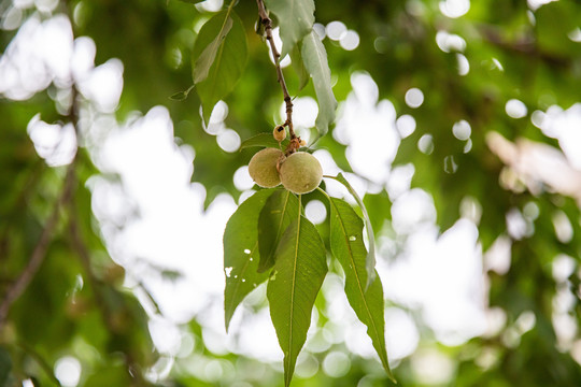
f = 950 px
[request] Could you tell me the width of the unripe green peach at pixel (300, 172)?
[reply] 2.3 cm.
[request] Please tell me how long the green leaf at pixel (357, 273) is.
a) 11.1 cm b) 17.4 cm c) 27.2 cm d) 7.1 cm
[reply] a) 11.1 cm
